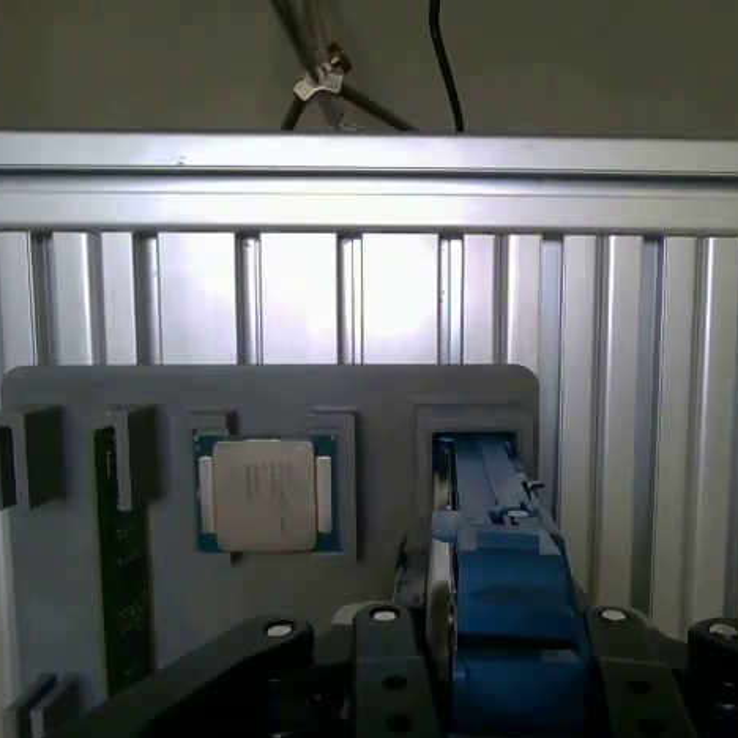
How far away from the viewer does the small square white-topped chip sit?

about 0.223 meters

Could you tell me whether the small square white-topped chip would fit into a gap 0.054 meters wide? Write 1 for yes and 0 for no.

1

